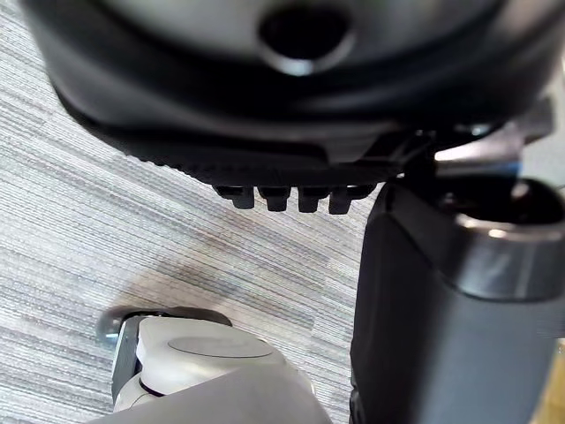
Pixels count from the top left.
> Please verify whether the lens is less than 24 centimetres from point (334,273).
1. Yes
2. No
2.
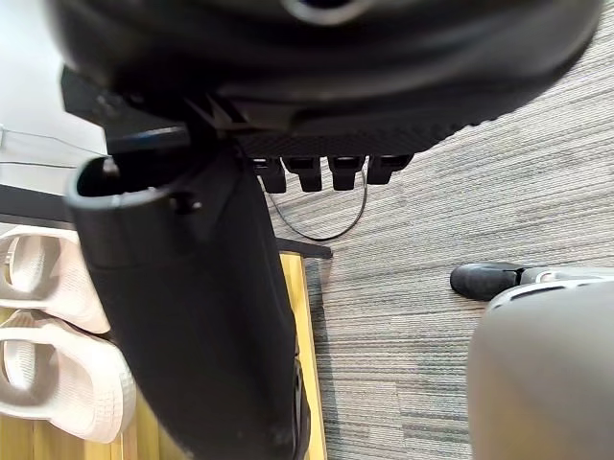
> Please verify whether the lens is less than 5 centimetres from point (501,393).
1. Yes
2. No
2.
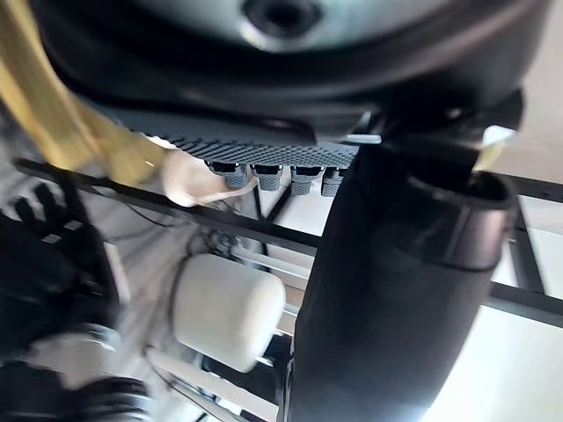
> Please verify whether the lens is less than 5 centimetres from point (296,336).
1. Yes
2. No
2.
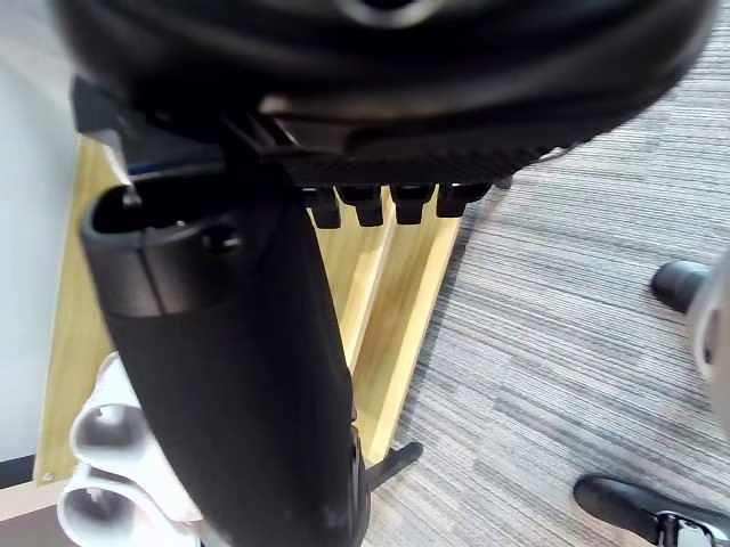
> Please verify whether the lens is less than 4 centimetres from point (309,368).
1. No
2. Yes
1.
